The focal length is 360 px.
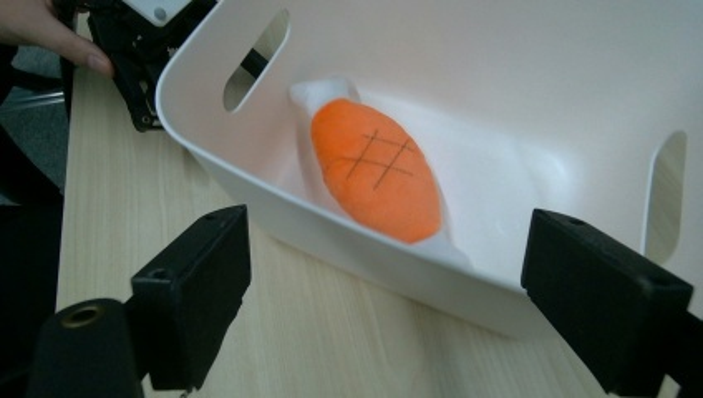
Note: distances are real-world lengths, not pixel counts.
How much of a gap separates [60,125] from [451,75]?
126.6cm

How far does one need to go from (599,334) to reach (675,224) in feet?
0.991

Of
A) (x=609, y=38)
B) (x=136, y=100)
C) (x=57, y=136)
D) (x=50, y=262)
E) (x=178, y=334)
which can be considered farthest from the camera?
(x=57, y=136)

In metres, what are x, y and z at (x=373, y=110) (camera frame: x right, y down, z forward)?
(0.020, -0.075, 0.308)

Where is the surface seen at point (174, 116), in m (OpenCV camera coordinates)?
(-0.087, -0.041, 0.178)

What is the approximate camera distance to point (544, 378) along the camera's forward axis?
249mm

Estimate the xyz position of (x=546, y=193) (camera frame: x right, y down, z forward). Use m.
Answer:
(0.162, -0.005, 0.298)

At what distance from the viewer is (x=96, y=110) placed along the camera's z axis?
33.6cm

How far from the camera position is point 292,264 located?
28.0cm

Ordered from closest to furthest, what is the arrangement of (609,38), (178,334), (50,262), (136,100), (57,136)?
(178,334), (609,38), (136,100), (50,262), (57,136)

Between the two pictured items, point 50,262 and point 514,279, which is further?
point 50,262

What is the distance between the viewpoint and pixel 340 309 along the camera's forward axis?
26.7cm

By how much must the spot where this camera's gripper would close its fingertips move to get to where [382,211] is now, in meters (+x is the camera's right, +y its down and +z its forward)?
(0.014, 0.003, 0.153)

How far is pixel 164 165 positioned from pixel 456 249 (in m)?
0.255

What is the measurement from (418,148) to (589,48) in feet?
0.445

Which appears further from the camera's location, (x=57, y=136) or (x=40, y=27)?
(x=57, y=136)

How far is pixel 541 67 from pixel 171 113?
258mm

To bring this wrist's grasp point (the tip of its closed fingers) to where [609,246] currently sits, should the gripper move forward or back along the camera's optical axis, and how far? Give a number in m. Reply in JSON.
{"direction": "back", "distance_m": 0.038}

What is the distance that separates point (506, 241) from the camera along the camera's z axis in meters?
0.283

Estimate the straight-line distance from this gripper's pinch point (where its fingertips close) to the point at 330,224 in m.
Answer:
0.036

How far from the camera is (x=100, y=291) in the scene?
27.1 cm

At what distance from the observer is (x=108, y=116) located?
1.093 feet

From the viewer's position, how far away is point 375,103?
336 millimetres

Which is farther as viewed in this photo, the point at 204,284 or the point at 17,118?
the point at 17,118

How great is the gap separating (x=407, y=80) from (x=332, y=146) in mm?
99

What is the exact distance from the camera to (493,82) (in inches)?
11.61

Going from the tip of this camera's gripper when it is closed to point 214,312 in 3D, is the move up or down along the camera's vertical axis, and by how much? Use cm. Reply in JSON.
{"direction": "down", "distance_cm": 1.8}
